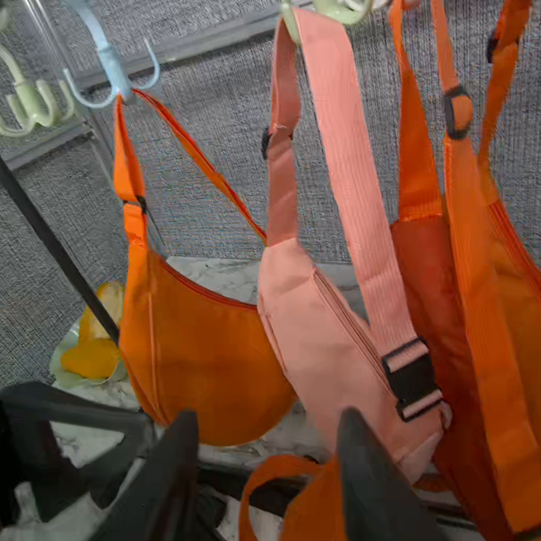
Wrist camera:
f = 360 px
Query: Identify whether the orange webbing strap at pixel (130, 194) is left or right of the gripper in the image.
Result: Left
Query: Along the direction of approach, how far does the orange webbing strap at pixel (130, 194) lie ahead of the tips? Roughly is fine.
Result: ~24 cm
